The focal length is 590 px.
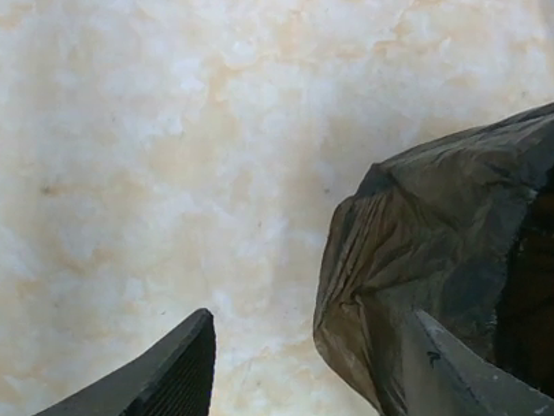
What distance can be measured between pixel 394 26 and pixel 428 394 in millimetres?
470

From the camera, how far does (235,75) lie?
1.603 feet

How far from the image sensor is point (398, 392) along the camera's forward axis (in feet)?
1.038

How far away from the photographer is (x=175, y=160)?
46.6 centimetres

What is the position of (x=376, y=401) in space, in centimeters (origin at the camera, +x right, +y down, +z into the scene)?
(6.0, 11.7, 34.7)

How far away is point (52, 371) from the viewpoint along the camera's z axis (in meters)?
0.420

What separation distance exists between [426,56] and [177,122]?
233 millimetres

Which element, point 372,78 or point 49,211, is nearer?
point 49,211

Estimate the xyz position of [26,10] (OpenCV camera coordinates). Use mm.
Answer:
(-184, -145, 455)

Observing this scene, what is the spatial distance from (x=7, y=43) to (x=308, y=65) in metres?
0.230

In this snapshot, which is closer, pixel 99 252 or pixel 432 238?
pixel 432 238

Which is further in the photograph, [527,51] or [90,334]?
[527,51]

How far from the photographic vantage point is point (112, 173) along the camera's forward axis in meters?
0.452

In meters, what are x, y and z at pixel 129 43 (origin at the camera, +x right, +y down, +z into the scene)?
(-0.113, -0.126, 0.470)

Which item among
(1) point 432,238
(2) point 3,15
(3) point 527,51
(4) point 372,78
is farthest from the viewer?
(3) point 527,51

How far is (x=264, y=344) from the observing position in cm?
46.1

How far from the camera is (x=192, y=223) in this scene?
46.1 centimetres

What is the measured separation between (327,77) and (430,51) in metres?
0.105

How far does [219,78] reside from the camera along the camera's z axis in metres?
0.485

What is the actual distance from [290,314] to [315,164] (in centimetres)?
12.5

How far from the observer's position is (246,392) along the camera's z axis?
1.480ft

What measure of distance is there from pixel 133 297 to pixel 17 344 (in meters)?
0.084

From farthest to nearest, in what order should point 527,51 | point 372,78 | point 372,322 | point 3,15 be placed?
point 527,51 > point 372,78 > point 3,15 > point 372,322
